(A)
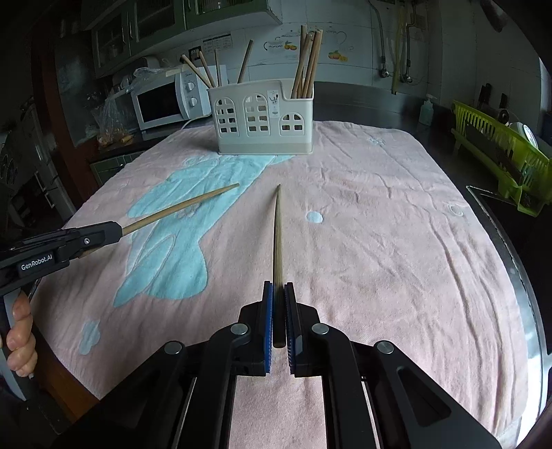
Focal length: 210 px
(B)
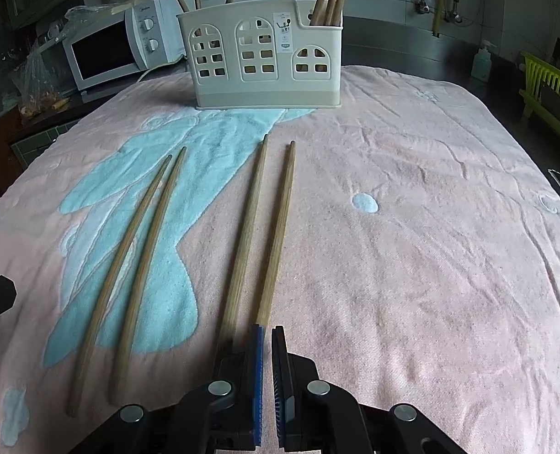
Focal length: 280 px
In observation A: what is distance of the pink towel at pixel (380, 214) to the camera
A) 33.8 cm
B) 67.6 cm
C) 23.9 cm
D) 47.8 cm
C
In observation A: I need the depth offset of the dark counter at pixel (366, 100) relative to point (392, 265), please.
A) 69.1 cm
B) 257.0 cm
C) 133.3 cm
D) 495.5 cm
A
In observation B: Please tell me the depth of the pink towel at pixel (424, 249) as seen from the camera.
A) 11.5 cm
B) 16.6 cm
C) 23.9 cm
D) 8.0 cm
B
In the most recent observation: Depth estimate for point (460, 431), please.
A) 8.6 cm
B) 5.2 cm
A
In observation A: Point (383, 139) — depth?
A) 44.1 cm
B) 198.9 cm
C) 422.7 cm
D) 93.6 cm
A
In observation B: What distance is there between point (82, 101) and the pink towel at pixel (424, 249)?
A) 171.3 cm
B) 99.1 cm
B
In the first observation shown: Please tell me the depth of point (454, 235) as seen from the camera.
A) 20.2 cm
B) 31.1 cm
A
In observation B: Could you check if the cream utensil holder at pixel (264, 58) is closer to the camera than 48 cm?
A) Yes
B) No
A
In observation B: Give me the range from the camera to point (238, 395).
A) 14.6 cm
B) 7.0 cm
B
